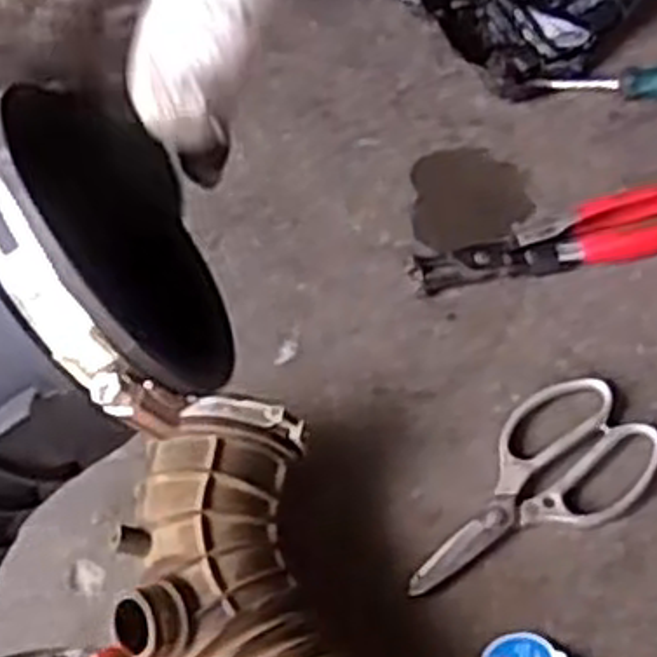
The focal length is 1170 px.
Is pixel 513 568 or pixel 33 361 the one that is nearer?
pixel 33 361

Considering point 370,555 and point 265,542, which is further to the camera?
point 370,555

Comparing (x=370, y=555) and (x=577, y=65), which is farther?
(x=577, y=65)

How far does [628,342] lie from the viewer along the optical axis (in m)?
0.785

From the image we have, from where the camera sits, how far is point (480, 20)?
36.02 inches

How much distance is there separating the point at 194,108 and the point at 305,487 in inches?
19.03

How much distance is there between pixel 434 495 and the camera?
72.9 centimetres

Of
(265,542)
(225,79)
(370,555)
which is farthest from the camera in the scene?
(370,555)

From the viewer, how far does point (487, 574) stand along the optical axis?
69.4 centimetres

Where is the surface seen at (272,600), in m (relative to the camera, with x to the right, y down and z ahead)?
(-0.029, 0.144, 0.619)

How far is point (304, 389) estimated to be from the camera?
777 millimetres

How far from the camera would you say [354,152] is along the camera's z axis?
884 mm

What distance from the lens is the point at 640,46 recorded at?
0.933m

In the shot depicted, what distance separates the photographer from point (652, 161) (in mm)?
874

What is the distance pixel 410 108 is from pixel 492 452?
297 mm

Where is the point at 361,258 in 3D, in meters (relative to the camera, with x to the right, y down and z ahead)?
(0.024, -0.049, 0.833)

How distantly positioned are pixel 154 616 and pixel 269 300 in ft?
0.884

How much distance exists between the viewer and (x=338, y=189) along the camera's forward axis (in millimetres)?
869

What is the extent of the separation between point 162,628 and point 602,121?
0.518 metres

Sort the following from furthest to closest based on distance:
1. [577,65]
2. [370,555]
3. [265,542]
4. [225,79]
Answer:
[577,65], [370,555], [265,542], [225,79]

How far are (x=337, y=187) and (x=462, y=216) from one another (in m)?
0.095

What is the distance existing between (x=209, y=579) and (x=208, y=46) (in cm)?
38.8

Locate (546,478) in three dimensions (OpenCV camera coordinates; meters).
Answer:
(0.136, 0.094, 0.722)
